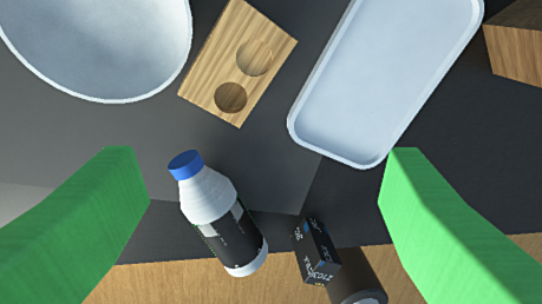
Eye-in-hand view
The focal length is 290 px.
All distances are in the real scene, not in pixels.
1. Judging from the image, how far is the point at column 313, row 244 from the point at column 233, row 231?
3.8 inches
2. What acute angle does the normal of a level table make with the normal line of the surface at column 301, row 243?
90°
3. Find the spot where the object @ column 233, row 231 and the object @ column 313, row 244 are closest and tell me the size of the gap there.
1.5 inches
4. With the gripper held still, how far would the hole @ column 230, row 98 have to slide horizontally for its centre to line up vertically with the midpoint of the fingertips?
1.2 inches
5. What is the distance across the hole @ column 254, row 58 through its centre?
1.1 inches
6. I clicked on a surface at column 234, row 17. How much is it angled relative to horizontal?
0°
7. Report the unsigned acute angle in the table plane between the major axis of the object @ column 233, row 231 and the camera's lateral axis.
68°
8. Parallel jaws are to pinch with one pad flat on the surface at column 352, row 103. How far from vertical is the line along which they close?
0°
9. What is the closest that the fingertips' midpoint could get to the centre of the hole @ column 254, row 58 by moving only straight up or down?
0.6 inches
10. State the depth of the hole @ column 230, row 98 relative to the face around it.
0.6 inches
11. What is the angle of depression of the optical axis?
60°
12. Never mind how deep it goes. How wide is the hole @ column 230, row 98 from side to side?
1.1 inches
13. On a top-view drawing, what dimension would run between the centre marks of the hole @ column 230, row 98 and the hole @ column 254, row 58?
1.4 inches
